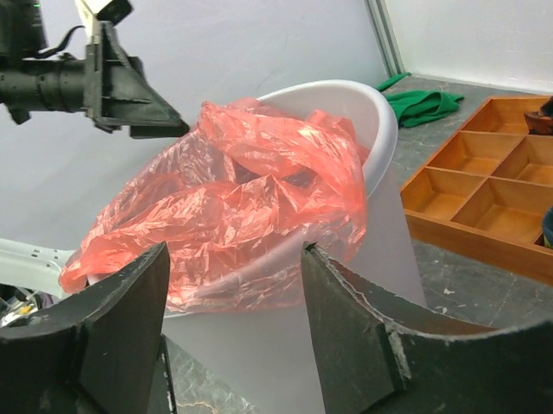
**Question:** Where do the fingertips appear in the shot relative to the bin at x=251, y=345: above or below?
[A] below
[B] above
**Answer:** [B]

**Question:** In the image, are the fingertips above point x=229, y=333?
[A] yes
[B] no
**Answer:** [A]

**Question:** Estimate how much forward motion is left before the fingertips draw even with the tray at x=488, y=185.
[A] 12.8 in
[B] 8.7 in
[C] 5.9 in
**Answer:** [B]

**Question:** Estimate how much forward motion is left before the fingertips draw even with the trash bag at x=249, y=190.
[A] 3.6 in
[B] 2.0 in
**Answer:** [B]

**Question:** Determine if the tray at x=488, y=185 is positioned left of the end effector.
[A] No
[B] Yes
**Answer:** [A]

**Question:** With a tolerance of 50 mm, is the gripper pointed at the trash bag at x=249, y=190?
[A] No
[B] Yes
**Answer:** [B]

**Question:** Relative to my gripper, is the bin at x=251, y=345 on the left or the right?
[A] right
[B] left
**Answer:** [A]

